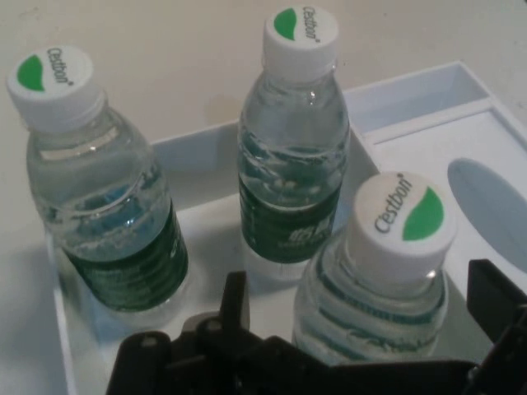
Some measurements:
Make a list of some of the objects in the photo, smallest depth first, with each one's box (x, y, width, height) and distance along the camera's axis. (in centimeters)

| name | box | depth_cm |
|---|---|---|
| clear plastic water bottle | [293, 173, 163, 192] | 16.1 |
| clear plastic water bottle | [7, 46, 181, 281] | 21.0 |
| clear plastic water bottle | [238, 6, 111, 275] | 22.7 |
| white plastic tray | [49, 63, 478, 332] | 32.5 |

